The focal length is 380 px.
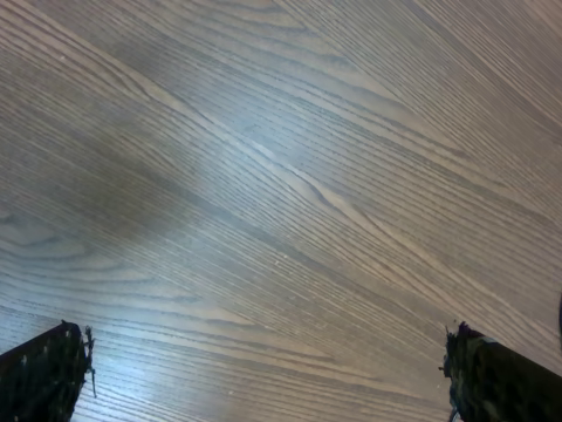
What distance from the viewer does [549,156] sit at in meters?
0.481

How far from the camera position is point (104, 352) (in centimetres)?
36.7

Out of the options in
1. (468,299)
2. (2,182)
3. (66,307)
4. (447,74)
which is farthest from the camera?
(468,299)

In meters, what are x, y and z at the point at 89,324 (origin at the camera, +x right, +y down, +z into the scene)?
(-0.184, 0.108, 0.359)

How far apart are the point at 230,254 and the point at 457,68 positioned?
321mm

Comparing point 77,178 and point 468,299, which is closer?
point 77,178

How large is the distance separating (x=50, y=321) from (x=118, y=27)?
27.3 centimetres

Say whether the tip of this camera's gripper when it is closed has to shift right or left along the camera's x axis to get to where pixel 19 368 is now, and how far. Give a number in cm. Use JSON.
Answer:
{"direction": "left", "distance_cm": 4.7}

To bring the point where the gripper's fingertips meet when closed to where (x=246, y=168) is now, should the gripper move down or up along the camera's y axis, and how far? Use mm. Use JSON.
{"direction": "up", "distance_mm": 76}

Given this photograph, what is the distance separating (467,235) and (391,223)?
0.357 ft

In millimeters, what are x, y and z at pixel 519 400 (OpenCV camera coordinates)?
(46, 36, 73)

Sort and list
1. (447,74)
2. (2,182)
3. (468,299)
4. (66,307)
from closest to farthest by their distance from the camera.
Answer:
(2,182) < (66,307) < (447,74) < (468,299)

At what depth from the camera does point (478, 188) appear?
45.9cm

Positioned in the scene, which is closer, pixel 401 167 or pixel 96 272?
pixel 96 272

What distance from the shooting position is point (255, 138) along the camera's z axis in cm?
37.3

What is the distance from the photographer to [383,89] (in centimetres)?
40.2

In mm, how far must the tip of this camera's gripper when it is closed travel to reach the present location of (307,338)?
352

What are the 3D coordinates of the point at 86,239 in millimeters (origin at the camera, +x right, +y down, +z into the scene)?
(-179, 26, 345)

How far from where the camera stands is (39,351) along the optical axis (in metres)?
0.077

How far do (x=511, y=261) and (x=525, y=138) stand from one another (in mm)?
156

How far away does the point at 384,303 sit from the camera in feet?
1.474

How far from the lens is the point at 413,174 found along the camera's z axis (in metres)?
0.430

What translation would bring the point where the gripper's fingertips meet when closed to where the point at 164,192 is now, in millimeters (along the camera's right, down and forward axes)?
(-107, -51, 262)

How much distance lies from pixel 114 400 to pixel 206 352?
0.102 metres

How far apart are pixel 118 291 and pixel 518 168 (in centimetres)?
47.8

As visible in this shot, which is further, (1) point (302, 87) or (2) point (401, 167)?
(2) point (401, 167)

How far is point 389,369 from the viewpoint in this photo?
469mm
